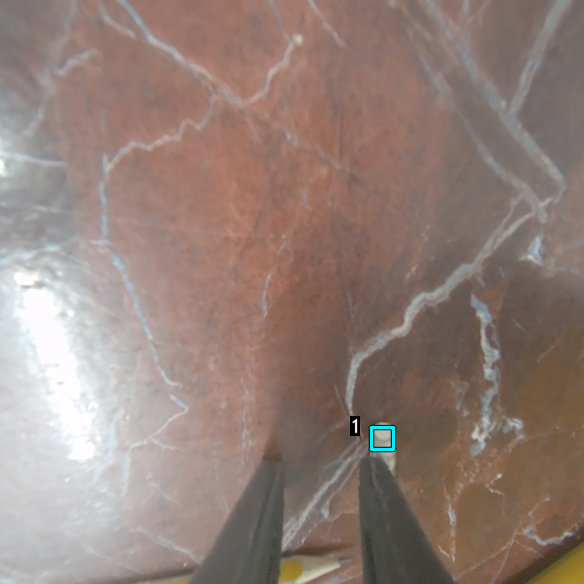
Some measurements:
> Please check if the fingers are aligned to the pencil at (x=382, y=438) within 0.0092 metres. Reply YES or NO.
NO
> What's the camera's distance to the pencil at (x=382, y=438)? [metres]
0.098 metres
